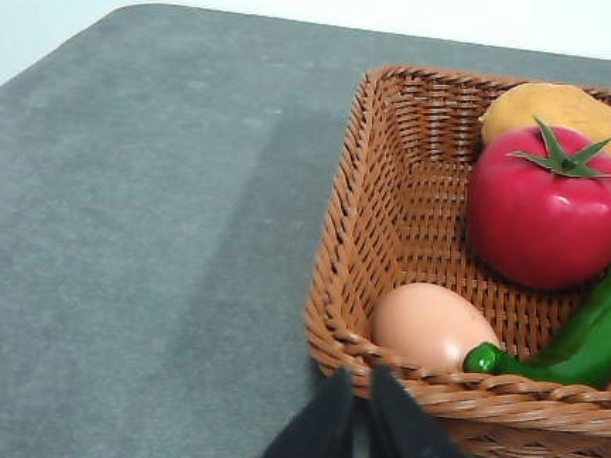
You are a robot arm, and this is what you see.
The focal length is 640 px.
Q1. tcp to the tomato @ [550, 229] along the approach axis, how far
(Unit: centimeters)
A1. 16.4 cm

Q2. Sideways distance, fingertips to the small pale brown egg in centimeters?
A2. 2.4 cm right

Q3. In gripper-forward terms, how far away is the small pale brown egg from the tips in centimeters?
A3. 11.1 cm

Q4. What's the lateral misalignment of the tomato @ [550, 229] relative to the jaws in centimeters?
A4. 8.3 cm right

